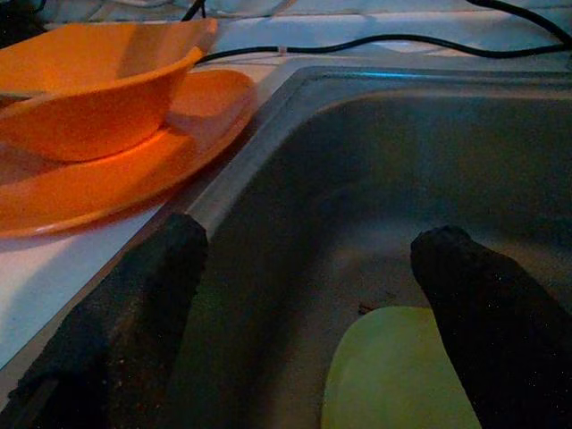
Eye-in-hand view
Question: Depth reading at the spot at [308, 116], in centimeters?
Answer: 28.3

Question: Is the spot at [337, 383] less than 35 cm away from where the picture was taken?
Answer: Yes.

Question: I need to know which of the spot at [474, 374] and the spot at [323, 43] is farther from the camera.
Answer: spot at [323, 43]

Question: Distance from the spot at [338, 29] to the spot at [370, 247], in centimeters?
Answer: 23.8

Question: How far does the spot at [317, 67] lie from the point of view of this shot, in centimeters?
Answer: 35.5

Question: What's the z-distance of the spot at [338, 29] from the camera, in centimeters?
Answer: 38.6

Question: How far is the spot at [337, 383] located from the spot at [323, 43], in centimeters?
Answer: 34.1

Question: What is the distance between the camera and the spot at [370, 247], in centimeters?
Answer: 37.1

